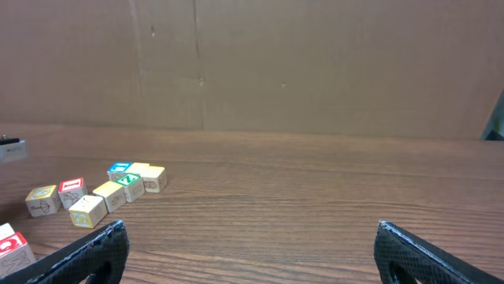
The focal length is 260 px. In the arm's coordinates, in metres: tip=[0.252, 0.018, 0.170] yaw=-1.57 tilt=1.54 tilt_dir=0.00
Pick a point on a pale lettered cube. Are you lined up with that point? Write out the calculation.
Pale lettered cube: at (88, 210)
Where the gripper would land if lowered straight down: below the picture
Gap right in the picture ≈ -0.214 m
Gap up in the picture ≈ 0.186 m
Picture right, in the arm's axes = (cos(yaw), sin(yaw)) = (cos(-1.57), sin(-1.57)) = (0.001, -1.000)
Picture up, in the arm's axes = (-sin(yaw), cos(yaw)) = (1.000, 0.001)
Move = gap right × picture right + gap up × picture up = -0.214 × (0.001, -1.000) + 0.186 × (1.000, 0.001) = (0.186, 0.214) m
Goal = tip + move = (0.252, 0.018) + (0.186, 0.214) = (0.438, 0.232) m
Distance to move = √(0.186² + 0.214²) = 0.284 m
Lined up (within 0.02 m)? 0.284 ≥ 0.02, so no
